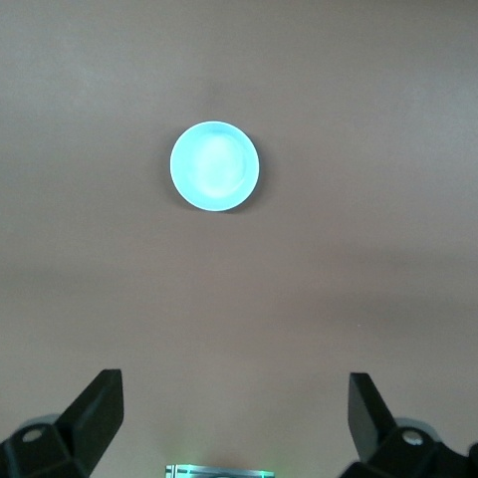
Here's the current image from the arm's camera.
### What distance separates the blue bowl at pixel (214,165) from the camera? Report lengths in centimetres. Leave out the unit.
55.9

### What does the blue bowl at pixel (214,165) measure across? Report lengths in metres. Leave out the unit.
0.123

